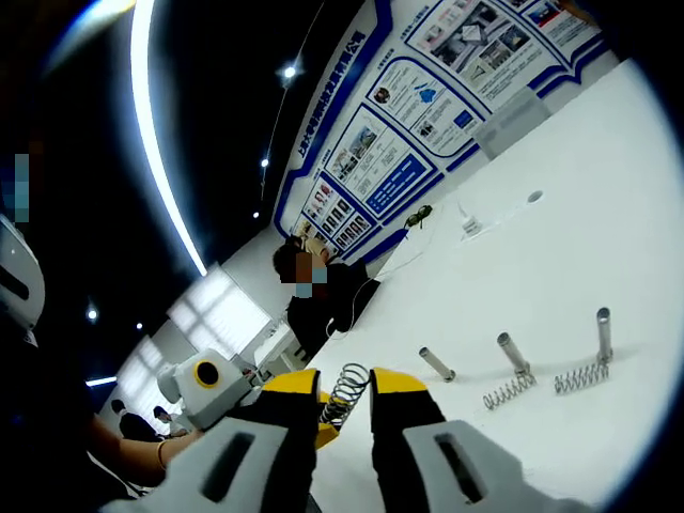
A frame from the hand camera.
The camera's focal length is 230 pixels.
What's the depth of the spot at (491, 298) in this frame?
a. 0.50 m
b. 0.27 m
c. 0.14 m
d. 0.94 m
-> b. 0.27 m
The pins at (511, 352) — depth?
a. 0.09 m
b. 0.21 m
c. 0.14 m
d. 0.32 m
-> c. 0.14 m
What's the straight distance from the pins at (511, 352) over to the spot at (283, 342)?
a. 4.32 m
b. 19.72 m
c. 9.23 m
d. 2.02 m
-> d. 2.02 m
